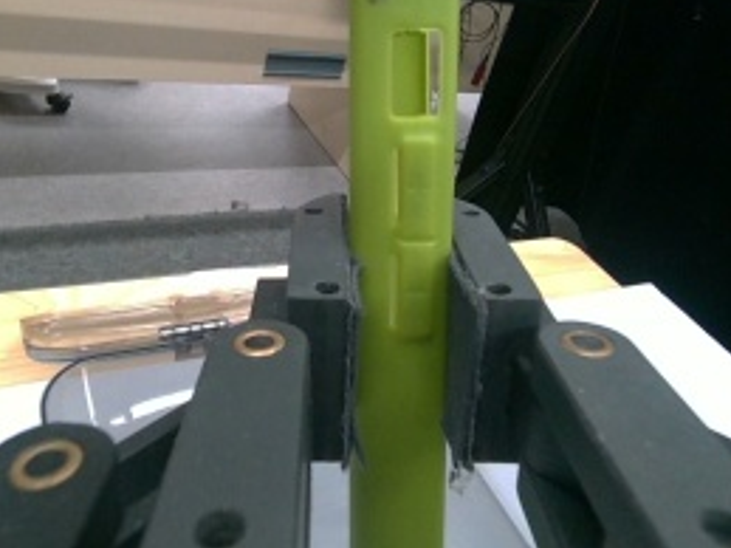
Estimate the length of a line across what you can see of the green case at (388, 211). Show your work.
Real size: about 1.5 cm
Edge pixels: (348, 211), (452, 212)
Size in pixels = sqrt((452 - 348)^2 + (212 - 211)^2) = 104 px
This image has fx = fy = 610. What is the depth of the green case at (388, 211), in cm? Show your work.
Depth = focal length * real size / size in pixels = 610 * 1.5 / 104 = 8.8 cm
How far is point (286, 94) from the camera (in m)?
2.262
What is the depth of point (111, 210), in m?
1.483
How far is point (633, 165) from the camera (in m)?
1.434
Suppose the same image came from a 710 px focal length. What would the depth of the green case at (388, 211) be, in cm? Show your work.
Depth = focal length * real size / size in pixels = 710 * 1.5 / 104 = 10.2 cm
